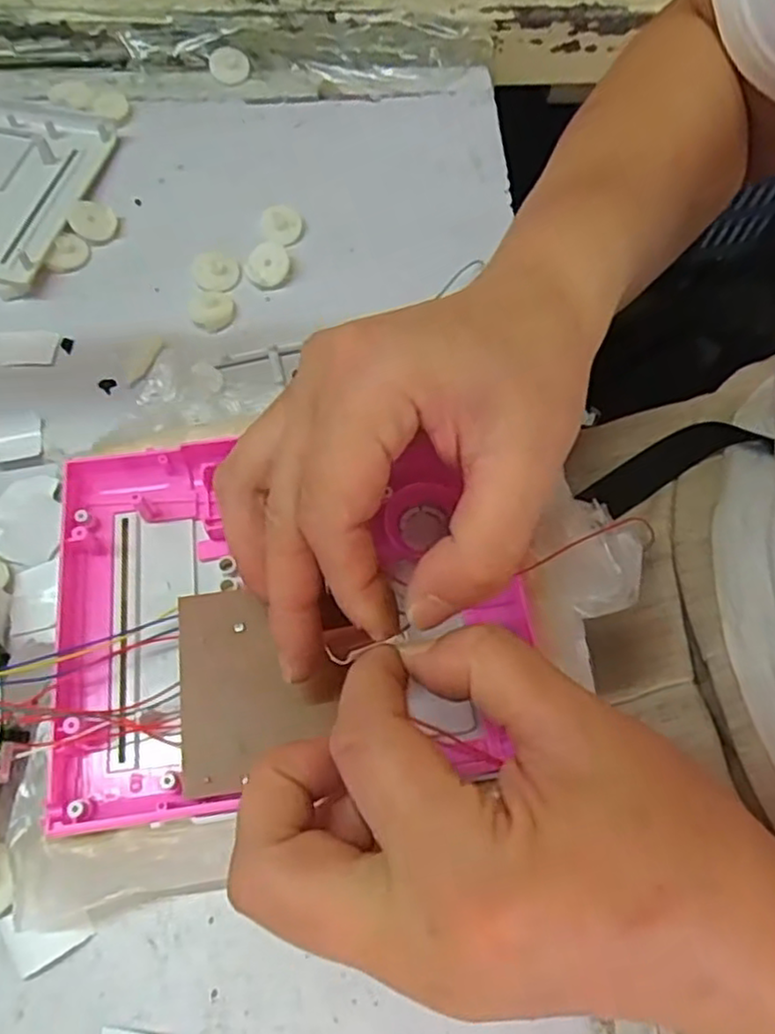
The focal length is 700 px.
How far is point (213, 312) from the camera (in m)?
0.344
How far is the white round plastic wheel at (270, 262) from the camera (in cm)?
35.8
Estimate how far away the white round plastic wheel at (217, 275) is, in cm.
35.7
